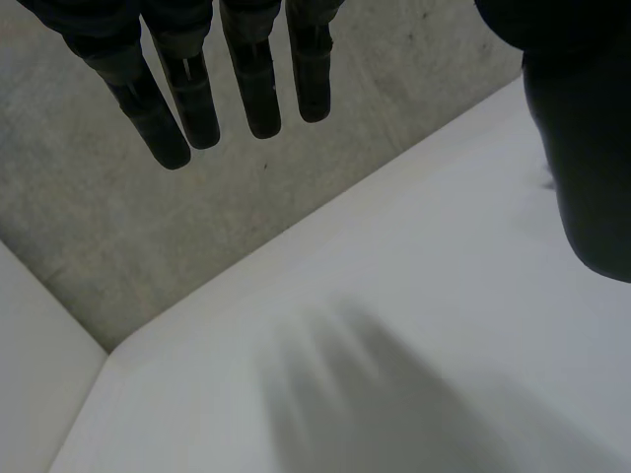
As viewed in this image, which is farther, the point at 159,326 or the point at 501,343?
the point at 159,326

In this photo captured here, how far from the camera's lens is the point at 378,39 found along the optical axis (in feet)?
1.968

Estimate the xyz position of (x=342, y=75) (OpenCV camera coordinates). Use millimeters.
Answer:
(40, -255, 597)

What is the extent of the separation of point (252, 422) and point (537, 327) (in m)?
0.205

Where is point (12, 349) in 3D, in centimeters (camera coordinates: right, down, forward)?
(-33.5, 12.1, 42.2)

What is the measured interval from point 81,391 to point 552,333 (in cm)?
51.6

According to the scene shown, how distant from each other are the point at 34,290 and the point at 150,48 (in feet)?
1.196

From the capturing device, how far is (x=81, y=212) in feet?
1.796

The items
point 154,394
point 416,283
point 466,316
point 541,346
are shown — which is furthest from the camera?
point 154,394

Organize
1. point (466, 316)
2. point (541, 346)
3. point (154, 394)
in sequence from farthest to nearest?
1. point (154, 394)
2. point (466, 316)
3. point (541, 346)

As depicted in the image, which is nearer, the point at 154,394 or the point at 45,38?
the point at 154,394

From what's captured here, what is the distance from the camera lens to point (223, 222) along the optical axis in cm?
59.9

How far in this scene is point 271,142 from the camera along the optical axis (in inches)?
23.29

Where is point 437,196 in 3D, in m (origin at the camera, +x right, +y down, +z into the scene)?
(0.139, -0.050, 0.445)

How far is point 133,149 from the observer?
546 mm

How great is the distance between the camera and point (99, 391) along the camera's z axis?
473 millimetres

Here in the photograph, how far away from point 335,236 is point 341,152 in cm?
18.2

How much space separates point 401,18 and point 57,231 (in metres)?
0.606

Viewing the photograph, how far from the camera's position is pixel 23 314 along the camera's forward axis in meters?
0.470

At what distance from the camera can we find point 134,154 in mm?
548

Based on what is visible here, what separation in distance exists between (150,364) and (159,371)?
0.129ft

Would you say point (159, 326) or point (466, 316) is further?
point (159, 326)

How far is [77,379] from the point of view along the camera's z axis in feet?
1.585
